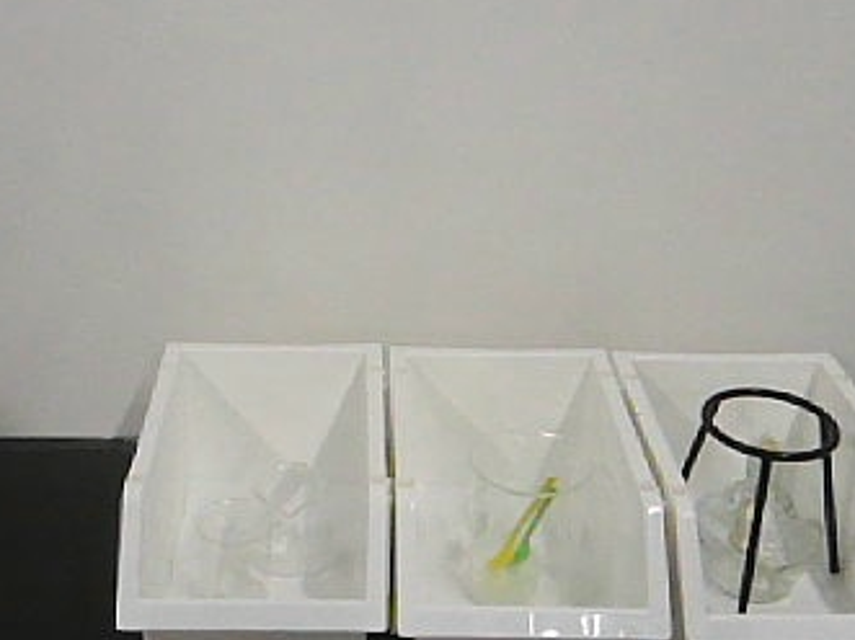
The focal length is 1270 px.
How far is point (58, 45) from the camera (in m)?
0.88
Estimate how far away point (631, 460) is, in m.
0.78
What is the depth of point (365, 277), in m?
0.94
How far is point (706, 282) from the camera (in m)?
0.94
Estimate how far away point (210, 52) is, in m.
0.88
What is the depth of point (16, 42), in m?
0.88
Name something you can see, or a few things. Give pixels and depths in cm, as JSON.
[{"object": "black wire tripod stand", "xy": [716, 401], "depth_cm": 89.5}, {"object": "green plastic spatula", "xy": [520, 545], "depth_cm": 82.7}, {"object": "small beaker in middle bin", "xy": [507, 468], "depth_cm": 91.1}]
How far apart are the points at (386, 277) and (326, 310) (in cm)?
5.2
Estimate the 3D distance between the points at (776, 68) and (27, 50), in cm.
51.9
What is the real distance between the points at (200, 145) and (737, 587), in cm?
47.5
